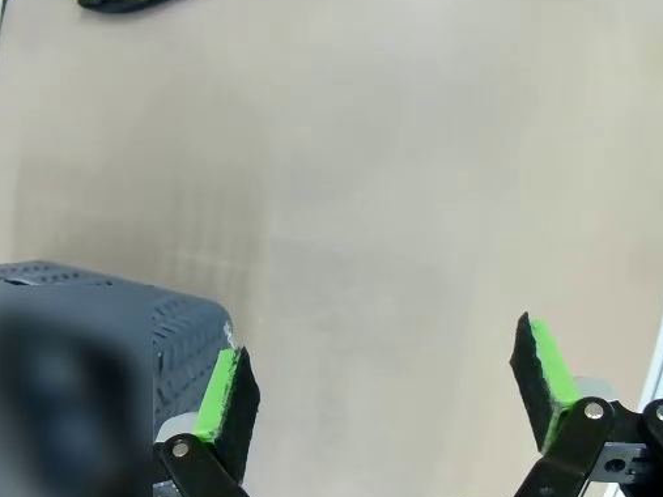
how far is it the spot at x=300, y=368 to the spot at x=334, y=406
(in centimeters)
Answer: My estimate is 3.6 cm.
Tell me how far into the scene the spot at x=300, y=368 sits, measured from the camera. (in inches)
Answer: Maybe 12.8 in.
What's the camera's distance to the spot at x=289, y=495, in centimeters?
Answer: Looks like 33.6 cm.
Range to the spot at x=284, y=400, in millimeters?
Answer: Close to 329 mm.
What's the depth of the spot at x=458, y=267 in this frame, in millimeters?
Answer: Close to 299 mm.
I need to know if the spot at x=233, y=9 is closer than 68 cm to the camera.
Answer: Yes
